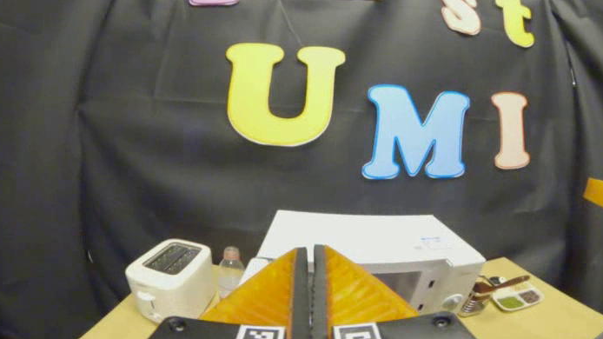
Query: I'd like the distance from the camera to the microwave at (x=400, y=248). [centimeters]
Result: 51.6 cm.
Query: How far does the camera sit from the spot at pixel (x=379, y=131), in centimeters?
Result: 80.7 cm.
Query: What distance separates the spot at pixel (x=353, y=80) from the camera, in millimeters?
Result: 795 mm.
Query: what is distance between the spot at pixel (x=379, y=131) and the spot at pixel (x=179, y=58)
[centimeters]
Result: 67.7 cm.
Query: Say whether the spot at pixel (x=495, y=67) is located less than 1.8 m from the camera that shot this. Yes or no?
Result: Yes.
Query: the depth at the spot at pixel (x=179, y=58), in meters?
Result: 0.747 m.
